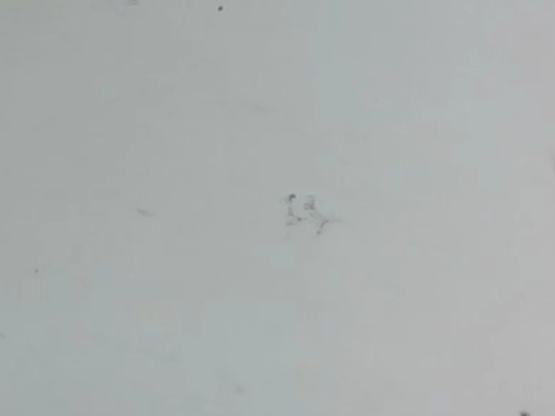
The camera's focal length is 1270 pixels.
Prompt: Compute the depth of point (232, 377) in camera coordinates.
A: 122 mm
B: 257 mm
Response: B

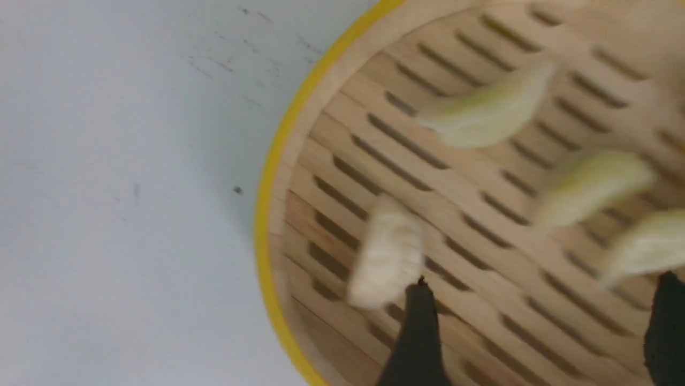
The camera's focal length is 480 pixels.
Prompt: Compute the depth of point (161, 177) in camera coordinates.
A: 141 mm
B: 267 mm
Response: B

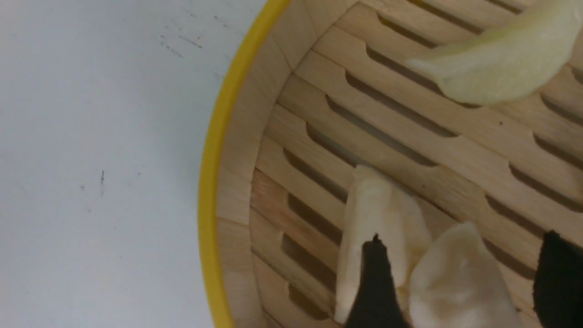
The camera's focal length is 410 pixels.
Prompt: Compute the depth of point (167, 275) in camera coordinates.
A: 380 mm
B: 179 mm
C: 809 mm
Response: B

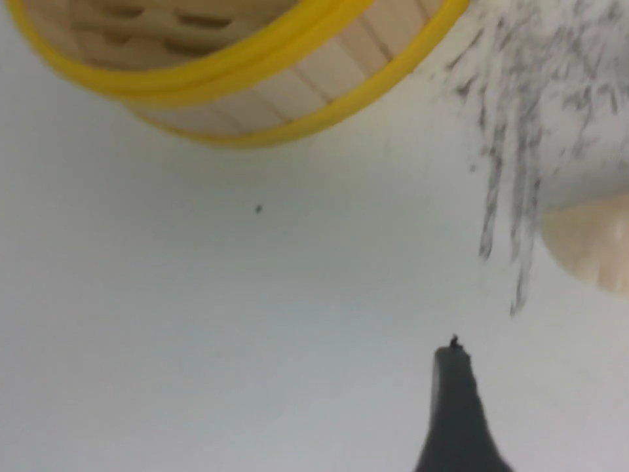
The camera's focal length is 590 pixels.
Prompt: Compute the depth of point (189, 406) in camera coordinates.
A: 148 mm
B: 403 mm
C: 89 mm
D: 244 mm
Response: D

